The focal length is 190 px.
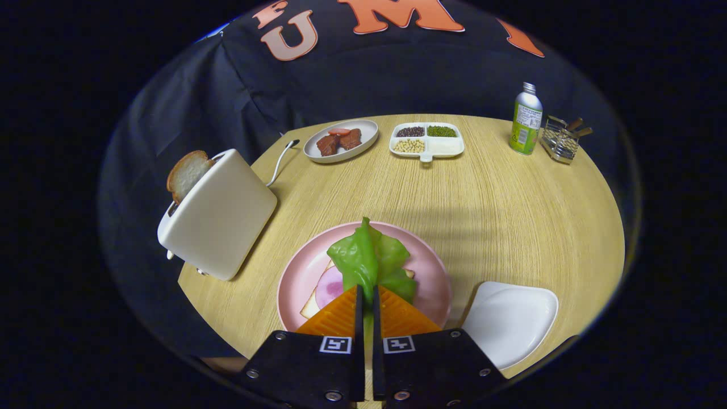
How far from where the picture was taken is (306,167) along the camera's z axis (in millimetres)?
434

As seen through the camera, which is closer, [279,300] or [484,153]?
[279,300]

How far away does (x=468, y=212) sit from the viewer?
0.789 ft

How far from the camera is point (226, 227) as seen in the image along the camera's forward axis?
0.768 ft

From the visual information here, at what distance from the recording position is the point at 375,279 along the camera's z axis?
0.137 m

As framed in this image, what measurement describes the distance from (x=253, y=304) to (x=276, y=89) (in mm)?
1043

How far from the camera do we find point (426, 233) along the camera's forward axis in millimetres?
239

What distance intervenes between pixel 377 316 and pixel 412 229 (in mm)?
168

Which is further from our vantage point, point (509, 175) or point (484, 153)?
point (484, 153)

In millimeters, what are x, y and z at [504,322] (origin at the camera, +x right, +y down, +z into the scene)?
(144, 136, 122)

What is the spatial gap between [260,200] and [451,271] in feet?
1.086

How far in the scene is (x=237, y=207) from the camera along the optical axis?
25.1 cm

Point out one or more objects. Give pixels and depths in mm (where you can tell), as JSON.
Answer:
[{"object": "leafy greens", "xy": [369, 261], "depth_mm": 145}, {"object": "white toaster", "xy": [218, 212], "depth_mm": 217}, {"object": "pink plate", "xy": [433, 262], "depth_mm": 183}, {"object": "green bottle", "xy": [526, 119]}, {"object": "wooden table", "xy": [500, 210], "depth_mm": 226}, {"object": "wire caddy", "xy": [562, 139]}]

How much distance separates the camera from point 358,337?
7.3 cm

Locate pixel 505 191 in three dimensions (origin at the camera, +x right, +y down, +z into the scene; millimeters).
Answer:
(221, -38, 243)

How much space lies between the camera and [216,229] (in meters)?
0.215

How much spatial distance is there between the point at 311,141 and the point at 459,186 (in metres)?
0.416

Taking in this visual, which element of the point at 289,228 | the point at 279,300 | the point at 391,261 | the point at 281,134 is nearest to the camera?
the point at 391,261
